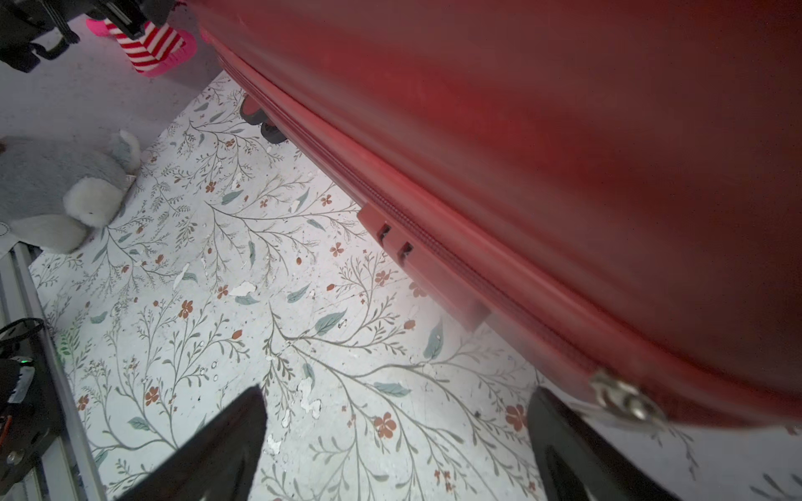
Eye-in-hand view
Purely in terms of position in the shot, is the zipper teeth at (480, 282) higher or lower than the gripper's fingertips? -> Higher
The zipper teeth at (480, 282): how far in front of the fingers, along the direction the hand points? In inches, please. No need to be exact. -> 1 inch
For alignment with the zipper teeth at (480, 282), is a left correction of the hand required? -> Nope
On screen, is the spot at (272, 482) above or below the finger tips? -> Below
